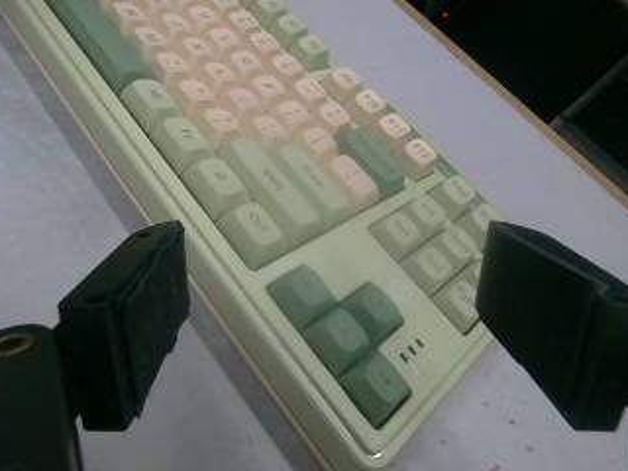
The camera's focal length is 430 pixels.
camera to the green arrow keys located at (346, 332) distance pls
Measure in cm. 13.9
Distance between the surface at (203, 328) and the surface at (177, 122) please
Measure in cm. 8.0
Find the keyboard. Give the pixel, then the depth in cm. (277, 148), 18.4 cm
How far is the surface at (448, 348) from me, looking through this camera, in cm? 16.2
